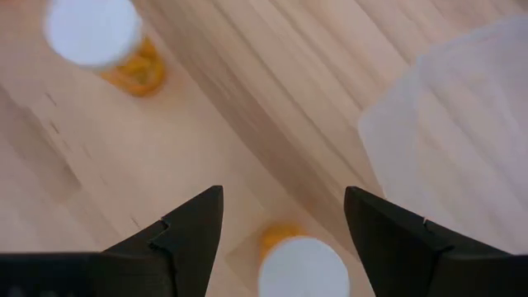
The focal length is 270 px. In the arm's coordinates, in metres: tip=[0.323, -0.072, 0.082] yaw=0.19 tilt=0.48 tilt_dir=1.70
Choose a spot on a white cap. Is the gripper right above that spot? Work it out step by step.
White cap: pixel (92, 27)
Spot straight below the gripper: (272, 190)
Error right in the picture ≈ -0.098 m
Error up in the picture ≈ 0.084 m
Picture right, in the arm's axes = (cos(yaw), sin(yaw)) = (cos(0.19), sin(0.19)) = (0.982, 0.189)
Picture up, in the arm's axes = (-sin(yaw), cos(yaw)) = (-0.189, 0.982)
Move = error right × picture right + error up × picture up = -0.098 × (0.982, 0.189) + 0.084 × (-0.189, 0.982) = (-0.112, 0.064) m
Target = tip + move = (0.323, -0.072) + (-0.112, 0.064) = (0.211, -0.008) m
Distance to move = √((-0.112)² + 0.064²) = 0.129 m
Lined up (within 0.02 m)? 0.129 ≥ 0.02, so no
